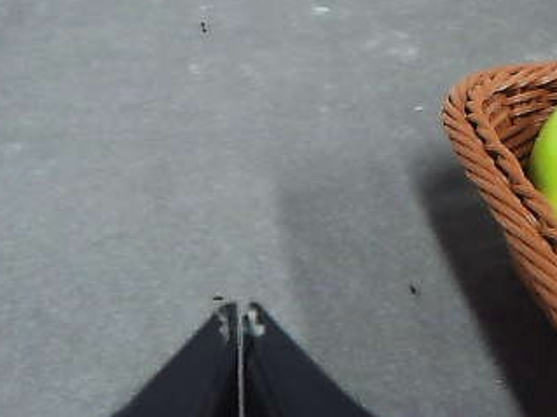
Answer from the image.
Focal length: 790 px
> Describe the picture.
A dark gripper points over a worn grey surface, with part of a brown woven basket holding something round and green at the right edge.
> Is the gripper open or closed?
The gripper looks closed, with its two fingers nearly touching.
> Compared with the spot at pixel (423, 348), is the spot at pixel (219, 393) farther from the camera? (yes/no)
no
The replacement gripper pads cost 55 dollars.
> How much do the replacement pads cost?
55 dollars.
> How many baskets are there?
There is one basket.
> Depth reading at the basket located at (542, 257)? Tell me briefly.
Around 8.6 in.
